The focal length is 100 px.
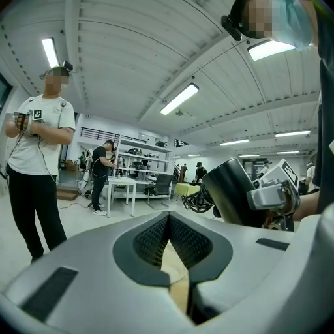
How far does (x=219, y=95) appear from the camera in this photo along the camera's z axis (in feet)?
6.058

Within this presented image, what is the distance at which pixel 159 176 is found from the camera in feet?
9.001

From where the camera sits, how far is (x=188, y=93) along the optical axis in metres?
1.610

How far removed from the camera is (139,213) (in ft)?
7.466

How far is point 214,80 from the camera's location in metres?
1.452

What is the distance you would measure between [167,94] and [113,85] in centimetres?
134.8

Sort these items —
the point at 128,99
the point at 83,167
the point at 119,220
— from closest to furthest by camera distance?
the point at 119,220, the point at 128,99, the point at 83,167

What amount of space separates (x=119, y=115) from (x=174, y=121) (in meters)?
2.082

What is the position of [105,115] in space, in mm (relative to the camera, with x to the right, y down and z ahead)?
(-2224, -1864, 2970)

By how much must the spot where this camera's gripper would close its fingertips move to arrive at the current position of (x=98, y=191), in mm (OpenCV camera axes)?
(-1465, 474, 1711)

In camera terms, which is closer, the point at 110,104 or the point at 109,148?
the point at 109,148

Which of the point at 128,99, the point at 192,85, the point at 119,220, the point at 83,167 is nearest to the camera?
the point at 192,85

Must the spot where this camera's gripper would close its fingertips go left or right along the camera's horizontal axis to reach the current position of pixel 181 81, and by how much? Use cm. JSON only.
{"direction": "right", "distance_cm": 29.8}

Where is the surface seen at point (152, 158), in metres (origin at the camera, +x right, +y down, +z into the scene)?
(-0.493, -0.274, 3.277)

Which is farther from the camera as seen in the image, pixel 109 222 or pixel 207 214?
pixel 207 214

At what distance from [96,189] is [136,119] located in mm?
2916

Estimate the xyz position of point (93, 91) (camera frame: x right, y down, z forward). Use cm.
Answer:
(-200.4, -204.6, 187.6)

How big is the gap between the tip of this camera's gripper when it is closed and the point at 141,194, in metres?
3.562

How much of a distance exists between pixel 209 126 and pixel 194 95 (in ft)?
4.556

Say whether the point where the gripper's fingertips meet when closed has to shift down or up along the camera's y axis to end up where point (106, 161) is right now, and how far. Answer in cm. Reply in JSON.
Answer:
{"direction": "up", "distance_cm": 14.3}

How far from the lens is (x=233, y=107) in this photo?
2.108m

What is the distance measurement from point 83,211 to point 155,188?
185.2 cm

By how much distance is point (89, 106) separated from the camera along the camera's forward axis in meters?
2.550

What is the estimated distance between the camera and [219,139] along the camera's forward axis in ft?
14.877

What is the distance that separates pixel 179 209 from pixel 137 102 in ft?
11.300

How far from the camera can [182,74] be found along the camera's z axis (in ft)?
4.474

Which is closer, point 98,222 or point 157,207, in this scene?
point 98,222
